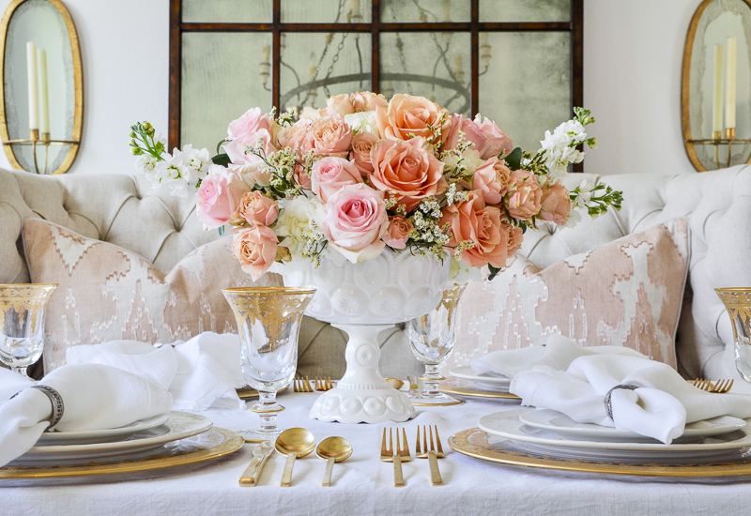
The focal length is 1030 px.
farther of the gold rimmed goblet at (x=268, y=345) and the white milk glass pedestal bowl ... white milk glass pedestal bowl
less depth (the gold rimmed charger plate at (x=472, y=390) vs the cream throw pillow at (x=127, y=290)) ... gold rimmed charger plate
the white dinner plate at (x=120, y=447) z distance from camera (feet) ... 3
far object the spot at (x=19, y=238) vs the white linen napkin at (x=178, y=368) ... spot at (x=19, y=238)
